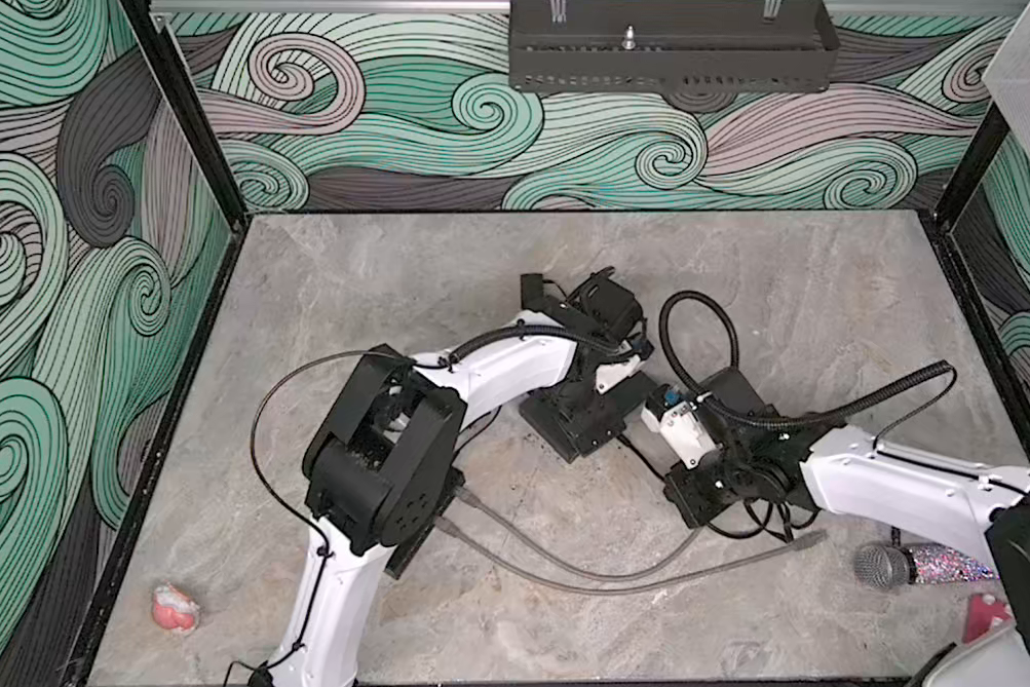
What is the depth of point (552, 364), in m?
0.706
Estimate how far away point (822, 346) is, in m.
1.078
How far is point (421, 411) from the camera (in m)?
0.544
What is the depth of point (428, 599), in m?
0.847
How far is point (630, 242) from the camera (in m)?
1.222
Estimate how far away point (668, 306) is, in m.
0.815
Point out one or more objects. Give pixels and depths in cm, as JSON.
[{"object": "upper grey ethernet cable", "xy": [534, 542], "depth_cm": 88.6}]
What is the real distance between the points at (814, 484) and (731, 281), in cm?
56.3
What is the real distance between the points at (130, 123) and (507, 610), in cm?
78.6
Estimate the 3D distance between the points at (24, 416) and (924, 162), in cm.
129.2
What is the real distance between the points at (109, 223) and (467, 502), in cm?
57.2
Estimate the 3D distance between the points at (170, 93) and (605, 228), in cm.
68.1
